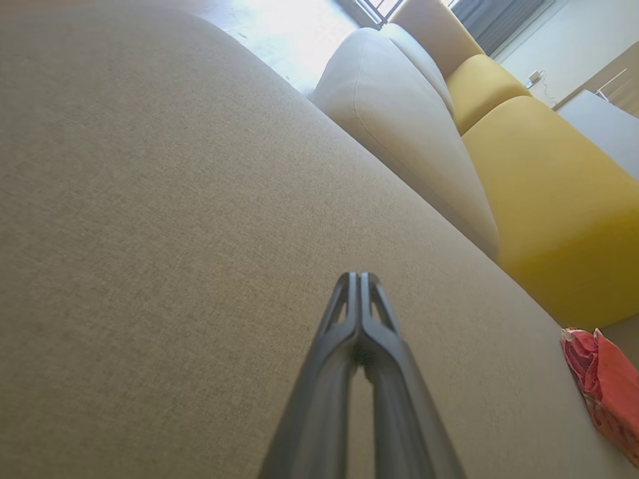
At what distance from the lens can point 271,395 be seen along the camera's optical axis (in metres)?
0.181

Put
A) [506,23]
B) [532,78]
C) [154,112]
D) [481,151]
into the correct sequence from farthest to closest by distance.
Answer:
[506,23]
[532,78]
[481,151]
[154,112]

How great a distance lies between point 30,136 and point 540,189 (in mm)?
1086

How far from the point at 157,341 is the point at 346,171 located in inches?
10.38

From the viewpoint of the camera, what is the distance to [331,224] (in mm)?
289

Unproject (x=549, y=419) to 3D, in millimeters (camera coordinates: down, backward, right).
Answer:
(210, -336, 267)

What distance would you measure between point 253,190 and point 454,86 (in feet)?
8.098

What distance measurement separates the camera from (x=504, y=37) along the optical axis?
3.066 metres

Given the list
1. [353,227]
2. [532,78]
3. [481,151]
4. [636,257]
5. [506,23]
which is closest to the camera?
[353,227]

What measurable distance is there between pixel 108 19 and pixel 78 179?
20.3cm

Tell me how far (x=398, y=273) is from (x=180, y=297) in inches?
7.70

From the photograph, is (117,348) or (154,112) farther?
(154,112)

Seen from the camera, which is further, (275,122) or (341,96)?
(341,96)

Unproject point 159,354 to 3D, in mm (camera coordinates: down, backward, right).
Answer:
(56, -162, -77)

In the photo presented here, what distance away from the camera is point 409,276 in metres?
0.316

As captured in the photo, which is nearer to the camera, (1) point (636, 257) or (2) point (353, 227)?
(2) point (353, 227)

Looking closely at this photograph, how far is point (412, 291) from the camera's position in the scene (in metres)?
0.306

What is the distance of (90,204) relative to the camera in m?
0.181

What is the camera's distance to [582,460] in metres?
0.336

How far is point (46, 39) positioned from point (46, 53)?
19 mm

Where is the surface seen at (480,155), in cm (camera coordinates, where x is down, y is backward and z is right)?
(-36.5, -134.4, 69.1)

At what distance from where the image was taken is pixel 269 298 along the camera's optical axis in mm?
210

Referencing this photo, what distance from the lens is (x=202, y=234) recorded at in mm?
209
